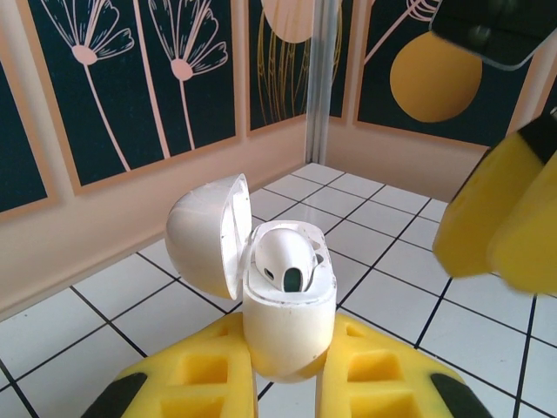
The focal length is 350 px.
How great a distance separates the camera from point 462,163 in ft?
2.34

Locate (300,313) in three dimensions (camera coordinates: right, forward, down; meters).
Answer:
(0.005, 0.066, 0.019)

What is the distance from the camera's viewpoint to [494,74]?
630mm

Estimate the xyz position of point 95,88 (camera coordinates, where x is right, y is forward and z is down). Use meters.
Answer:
(-0.240, 0.450, -0.162)

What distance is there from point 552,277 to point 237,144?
651mm

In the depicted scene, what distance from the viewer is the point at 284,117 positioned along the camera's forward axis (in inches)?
31.37

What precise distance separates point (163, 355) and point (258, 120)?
69.4 cm

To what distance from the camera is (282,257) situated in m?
0.07

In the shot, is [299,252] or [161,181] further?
[161,181]

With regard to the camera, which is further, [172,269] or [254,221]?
[254,221]

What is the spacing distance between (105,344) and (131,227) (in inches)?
8.72

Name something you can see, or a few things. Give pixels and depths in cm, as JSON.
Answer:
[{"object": "lid", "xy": [202, 233], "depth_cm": 6.8}, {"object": "charging case", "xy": [287, 325], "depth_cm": 6.6}]

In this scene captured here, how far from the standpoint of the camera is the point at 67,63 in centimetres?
41.7

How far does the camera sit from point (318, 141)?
0.89 m

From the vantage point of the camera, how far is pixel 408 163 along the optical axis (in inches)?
30.88

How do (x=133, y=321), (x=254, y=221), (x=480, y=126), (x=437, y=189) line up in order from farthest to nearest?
1. (x=437, y=189)
2. (x=480, y=126)
3. (x=254, y=221)
4. (x=133, y=321)

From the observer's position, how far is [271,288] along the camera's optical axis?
0.228 feet

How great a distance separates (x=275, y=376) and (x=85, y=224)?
1.669ft
